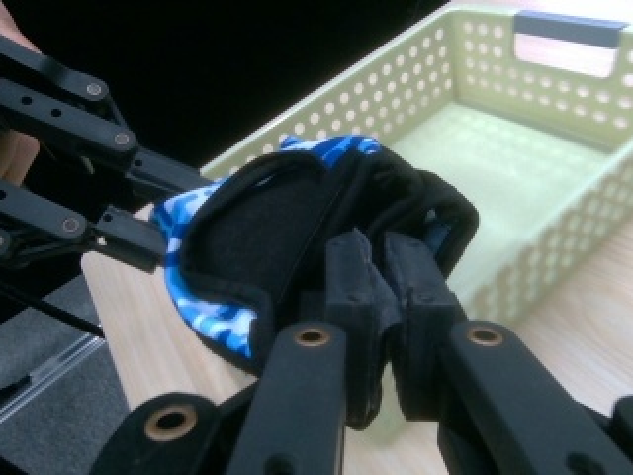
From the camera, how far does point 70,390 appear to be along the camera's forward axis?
1212 mm

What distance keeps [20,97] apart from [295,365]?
15.3 centimetres

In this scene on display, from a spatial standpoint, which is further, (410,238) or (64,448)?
(64,448)

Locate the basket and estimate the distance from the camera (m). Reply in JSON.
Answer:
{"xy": [548, 129], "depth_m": 0.332}

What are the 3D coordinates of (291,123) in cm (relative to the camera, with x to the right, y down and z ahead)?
(-1.8, -8.6, 32.5)

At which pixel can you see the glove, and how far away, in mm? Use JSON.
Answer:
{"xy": [277, 238], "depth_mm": 104}

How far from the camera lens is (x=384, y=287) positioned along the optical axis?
0.287 feet

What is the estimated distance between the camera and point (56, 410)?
1.18 meters

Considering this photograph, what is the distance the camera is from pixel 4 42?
15.6cm

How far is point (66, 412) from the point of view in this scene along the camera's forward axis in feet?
3.82

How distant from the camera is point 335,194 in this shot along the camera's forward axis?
0.10m

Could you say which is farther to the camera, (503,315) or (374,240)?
(503,315)

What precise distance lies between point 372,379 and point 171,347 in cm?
27.7

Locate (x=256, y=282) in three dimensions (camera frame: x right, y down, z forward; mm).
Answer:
(-14, 11, 102)

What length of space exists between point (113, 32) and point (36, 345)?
1068 millimetres

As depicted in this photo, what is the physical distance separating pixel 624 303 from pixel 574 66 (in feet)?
0.81

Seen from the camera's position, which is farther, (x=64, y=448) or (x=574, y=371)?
(x=64, y=448)

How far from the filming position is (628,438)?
0.05m

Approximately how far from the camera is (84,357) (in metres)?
1.28
